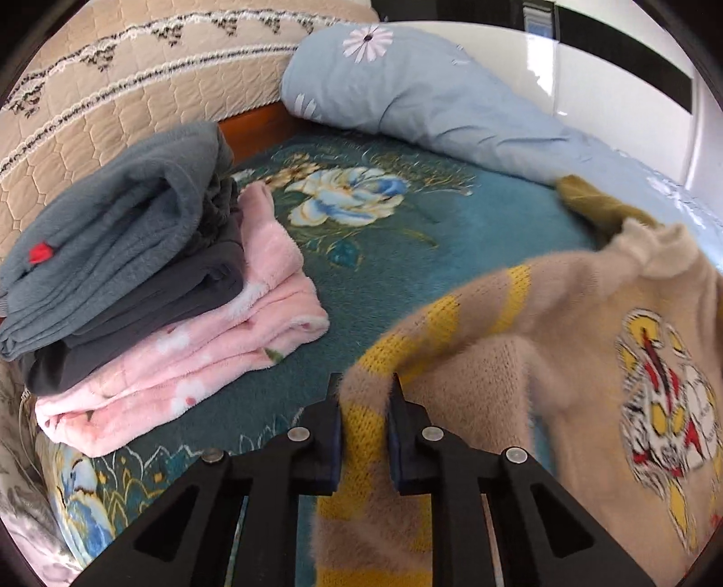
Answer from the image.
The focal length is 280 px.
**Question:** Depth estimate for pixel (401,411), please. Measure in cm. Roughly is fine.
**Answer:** 9 cm

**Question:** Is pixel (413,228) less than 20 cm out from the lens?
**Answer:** no

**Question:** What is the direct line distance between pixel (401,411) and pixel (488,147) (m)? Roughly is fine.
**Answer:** 0.52 m

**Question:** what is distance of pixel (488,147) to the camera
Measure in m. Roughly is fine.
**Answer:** 0.41 m

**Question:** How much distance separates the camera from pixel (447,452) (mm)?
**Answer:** 69 mm

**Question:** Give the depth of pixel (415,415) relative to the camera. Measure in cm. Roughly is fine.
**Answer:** 9 cm

